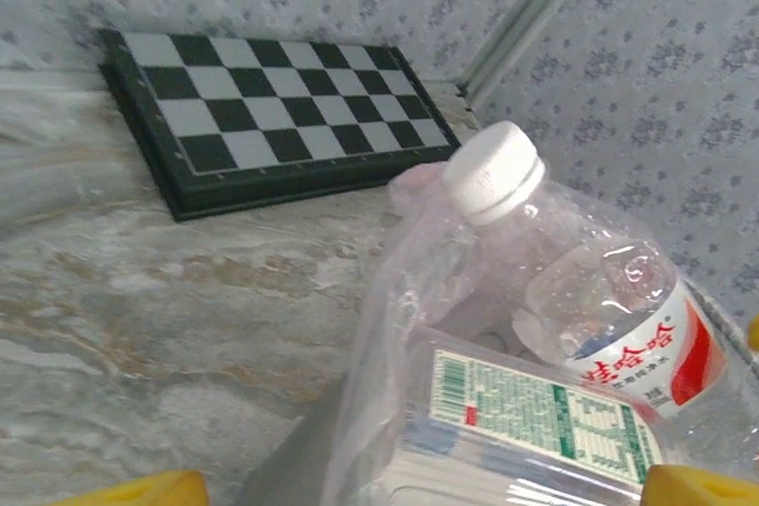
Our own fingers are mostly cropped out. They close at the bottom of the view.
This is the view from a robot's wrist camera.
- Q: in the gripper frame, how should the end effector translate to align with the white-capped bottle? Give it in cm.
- 6.0 cm right; 0.2 cm up
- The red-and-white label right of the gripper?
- yes
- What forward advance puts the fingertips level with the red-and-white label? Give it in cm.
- 8.1 cm
